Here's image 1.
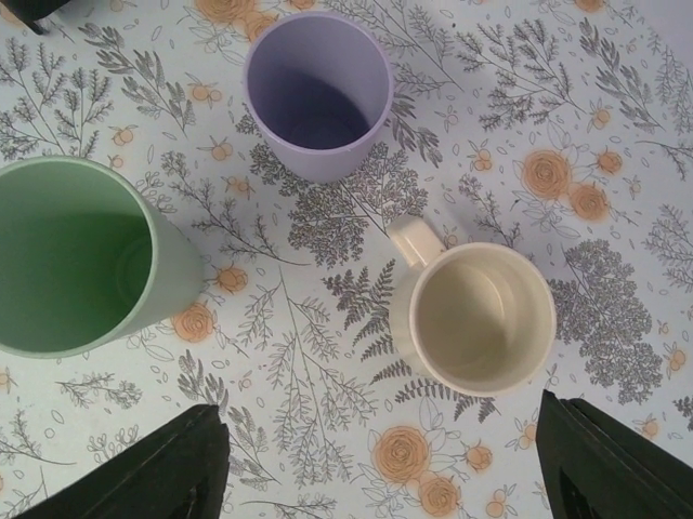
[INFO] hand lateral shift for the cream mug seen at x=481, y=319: Right: 0.06 meters.
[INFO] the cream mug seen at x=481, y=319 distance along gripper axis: 0.22 meters.
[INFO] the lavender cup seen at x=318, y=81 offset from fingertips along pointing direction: 0.25 meters.
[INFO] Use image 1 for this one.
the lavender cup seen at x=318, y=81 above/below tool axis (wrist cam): Up: 0.05 meters.
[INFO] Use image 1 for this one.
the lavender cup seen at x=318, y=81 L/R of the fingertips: Left.
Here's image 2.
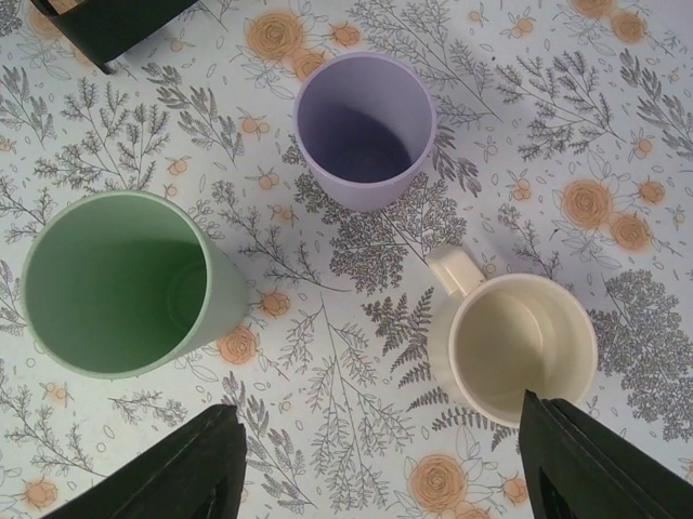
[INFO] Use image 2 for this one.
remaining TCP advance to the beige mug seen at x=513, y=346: 0.21 meters.
